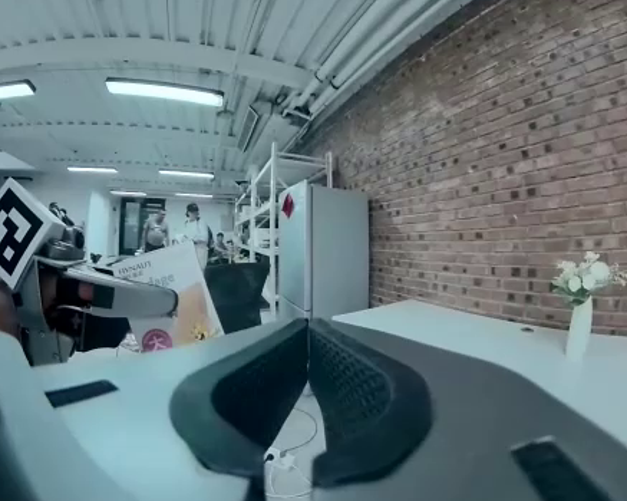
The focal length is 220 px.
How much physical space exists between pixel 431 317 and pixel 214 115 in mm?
3559

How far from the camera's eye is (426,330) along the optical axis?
909 mm

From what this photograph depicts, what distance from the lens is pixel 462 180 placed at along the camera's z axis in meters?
1.026

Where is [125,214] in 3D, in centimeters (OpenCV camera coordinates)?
(-388.5, -62.1, 364.8)

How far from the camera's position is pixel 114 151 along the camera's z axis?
3.221 meters

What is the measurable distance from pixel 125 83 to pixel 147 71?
587mm

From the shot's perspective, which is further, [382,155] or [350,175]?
[350,175]

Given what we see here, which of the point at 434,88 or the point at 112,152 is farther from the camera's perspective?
the point at 112,152

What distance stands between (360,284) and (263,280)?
72.9 centimetres

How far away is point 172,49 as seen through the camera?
1288mm

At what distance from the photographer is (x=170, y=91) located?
1.499m

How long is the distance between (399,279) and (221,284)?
1.197 m

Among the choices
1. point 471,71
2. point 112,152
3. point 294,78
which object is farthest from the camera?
point 112,152

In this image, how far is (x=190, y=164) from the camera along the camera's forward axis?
165.53 inches

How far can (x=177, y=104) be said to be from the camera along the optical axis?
231.3 cm

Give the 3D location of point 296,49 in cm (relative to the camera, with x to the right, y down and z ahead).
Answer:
(-16.9, -195.0, 160.5)

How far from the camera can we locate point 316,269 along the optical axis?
1443 mm

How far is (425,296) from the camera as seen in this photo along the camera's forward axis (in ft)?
4.238

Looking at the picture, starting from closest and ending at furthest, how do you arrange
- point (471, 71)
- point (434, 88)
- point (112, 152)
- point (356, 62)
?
1. point (471, 71)
2. point (434, 88)
3. point (356, 62)
4. point (112, 152)

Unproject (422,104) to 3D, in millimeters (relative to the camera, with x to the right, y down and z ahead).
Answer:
(743, -960, 1176)

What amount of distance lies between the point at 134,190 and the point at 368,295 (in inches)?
195.34

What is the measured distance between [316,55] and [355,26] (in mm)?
824

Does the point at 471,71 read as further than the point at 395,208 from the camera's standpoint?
No
